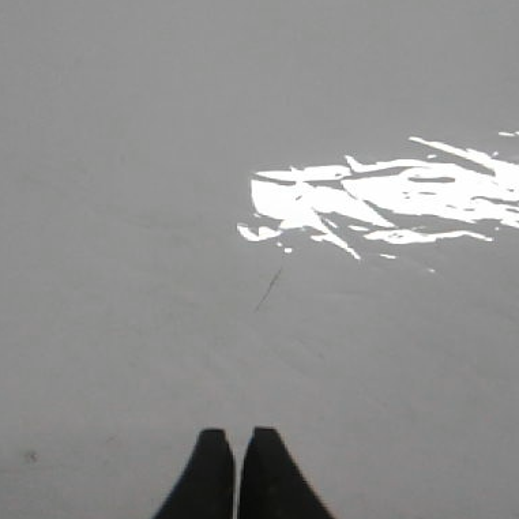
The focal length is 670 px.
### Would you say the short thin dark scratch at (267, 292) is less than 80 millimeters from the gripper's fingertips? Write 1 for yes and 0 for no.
0

